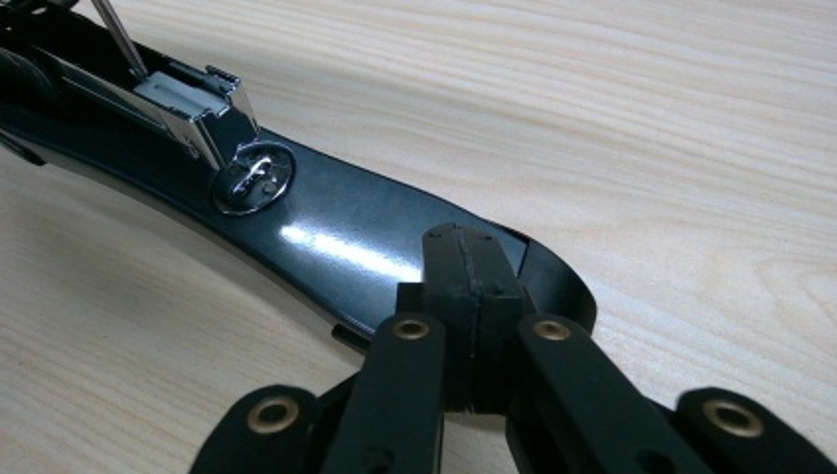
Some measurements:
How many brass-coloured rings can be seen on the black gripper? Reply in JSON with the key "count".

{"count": 4}

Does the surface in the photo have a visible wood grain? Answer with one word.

Yes

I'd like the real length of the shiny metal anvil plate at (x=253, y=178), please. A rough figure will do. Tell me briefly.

Roughly 3 cm at its longest.

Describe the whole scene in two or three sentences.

A dark stapler with shiny metal parts lies open on a pale tabletop with a wood-grain pattern. The black jaws of a gripper reach in from the bottom of the picture, in front of the stapler's rounded end.

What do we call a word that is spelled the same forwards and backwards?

A word that reads the same in both directions is called a palindrome.

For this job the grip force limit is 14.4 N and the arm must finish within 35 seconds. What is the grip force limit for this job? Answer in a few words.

14.4 N

